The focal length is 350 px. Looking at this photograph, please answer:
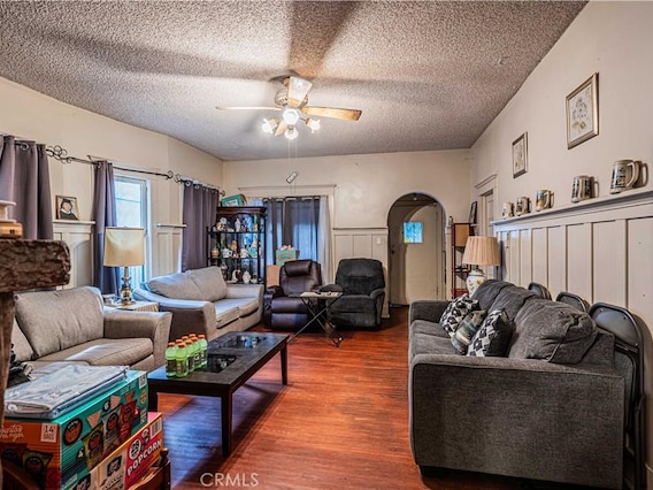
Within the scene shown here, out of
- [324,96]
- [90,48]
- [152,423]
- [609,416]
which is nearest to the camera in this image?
[152,423]

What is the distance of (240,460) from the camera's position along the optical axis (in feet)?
6.78

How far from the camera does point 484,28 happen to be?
2231 mm

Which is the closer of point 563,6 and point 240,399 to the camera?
point 563,6

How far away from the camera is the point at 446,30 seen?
2.26m

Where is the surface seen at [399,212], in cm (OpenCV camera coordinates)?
(141, -64, 681)

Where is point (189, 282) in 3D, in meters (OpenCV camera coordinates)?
(-1.71, 0.46, 4.44)

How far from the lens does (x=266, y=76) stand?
9.60 feet

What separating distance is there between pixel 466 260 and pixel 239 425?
2.70m

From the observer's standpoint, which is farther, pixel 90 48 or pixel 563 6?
pixel 90 48

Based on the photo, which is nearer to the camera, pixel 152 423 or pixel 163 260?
pixel 152 423

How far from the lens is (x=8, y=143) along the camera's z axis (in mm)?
2900

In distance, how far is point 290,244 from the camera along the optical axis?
19.4ft

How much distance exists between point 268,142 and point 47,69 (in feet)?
8.40

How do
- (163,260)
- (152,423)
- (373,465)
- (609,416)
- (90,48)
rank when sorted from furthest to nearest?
1. (163,260)
2. (90,48)
3. (373,465)
4. (609,416)
5. (152,423)

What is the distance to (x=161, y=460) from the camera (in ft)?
3.84

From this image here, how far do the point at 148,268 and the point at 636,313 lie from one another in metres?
4.70

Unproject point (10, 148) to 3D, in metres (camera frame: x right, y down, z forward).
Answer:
(-2.56, -0.78, 2.91)

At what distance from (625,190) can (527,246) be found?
4.59 ft

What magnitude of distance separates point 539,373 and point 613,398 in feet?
1.03

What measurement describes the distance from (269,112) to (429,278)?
4404 millimetres

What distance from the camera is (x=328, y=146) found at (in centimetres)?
523

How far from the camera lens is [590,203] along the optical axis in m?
1.94
